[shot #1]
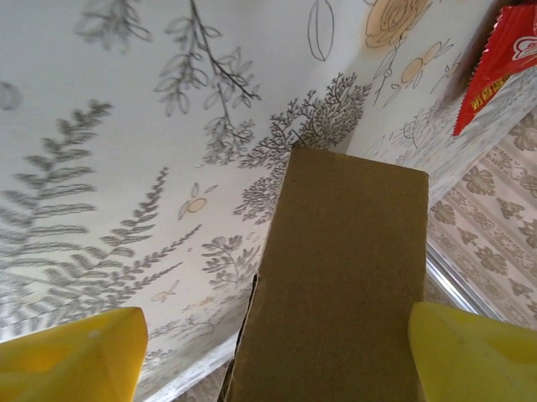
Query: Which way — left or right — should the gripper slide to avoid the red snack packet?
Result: Left
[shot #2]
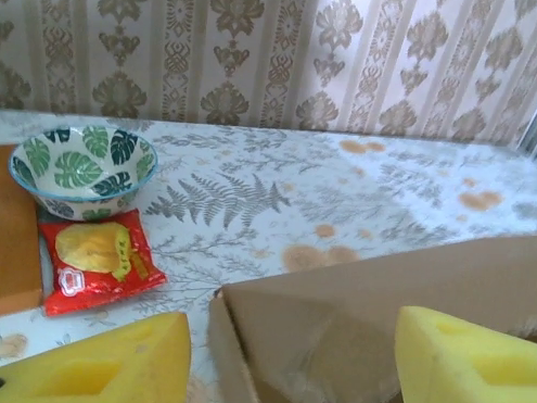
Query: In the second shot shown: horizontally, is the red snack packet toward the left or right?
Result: Left
